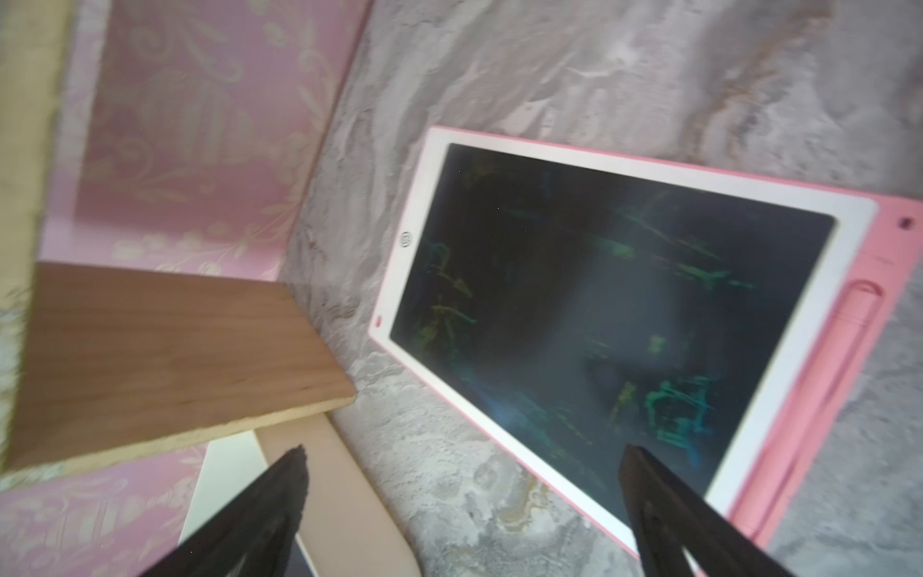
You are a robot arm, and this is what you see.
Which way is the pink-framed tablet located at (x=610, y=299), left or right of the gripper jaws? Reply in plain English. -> From what I can see, right.
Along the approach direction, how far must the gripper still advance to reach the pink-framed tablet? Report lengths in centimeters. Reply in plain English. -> I'd say 10.4 cm.
